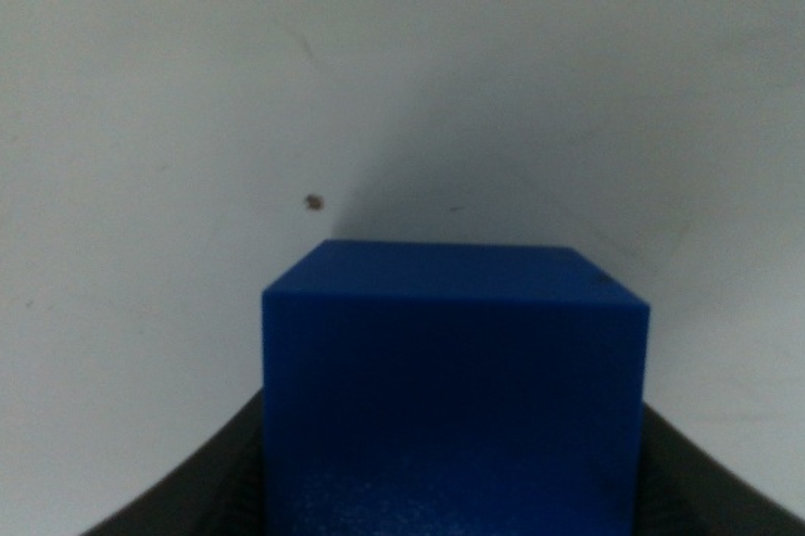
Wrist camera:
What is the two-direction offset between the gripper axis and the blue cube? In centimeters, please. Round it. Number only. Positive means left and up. [+0, +2]
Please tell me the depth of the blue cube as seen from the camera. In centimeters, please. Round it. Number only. 10
